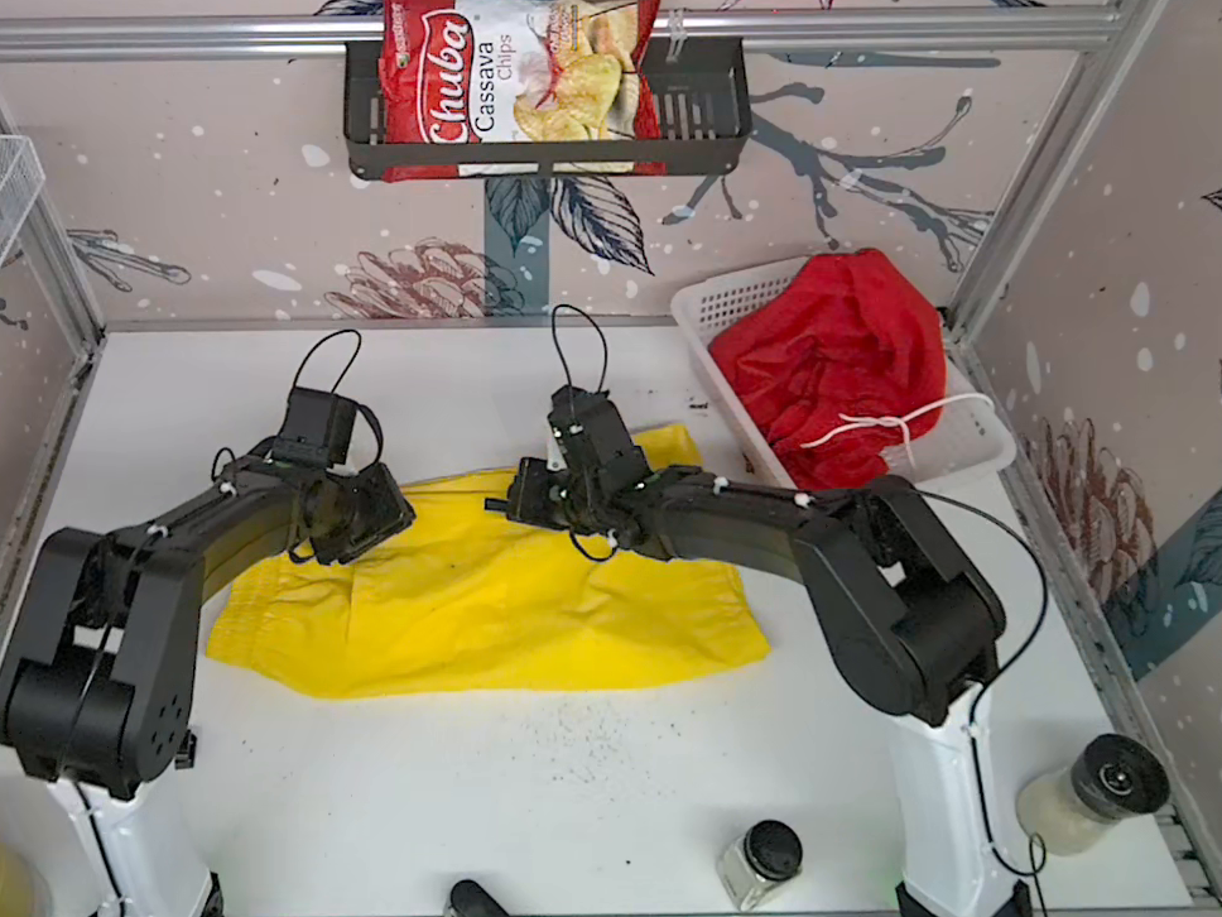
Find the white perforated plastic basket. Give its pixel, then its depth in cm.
(710, 301), 115.4 cm
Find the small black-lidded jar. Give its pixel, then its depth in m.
(750, 868), 0.717 m
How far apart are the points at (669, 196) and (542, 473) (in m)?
0.448
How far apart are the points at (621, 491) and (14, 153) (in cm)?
67.8
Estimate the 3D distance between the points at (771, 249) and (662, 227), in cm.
15.4
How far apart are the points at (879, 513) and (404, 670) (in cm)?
48.1
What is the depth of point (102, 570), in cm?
54.9
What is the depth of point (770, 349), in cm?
106.4
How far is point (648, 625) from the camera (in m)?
0.938
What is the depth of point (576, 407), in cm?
84.6
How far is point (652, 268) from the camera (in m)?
1.250
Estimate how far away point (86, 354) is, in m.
1.294
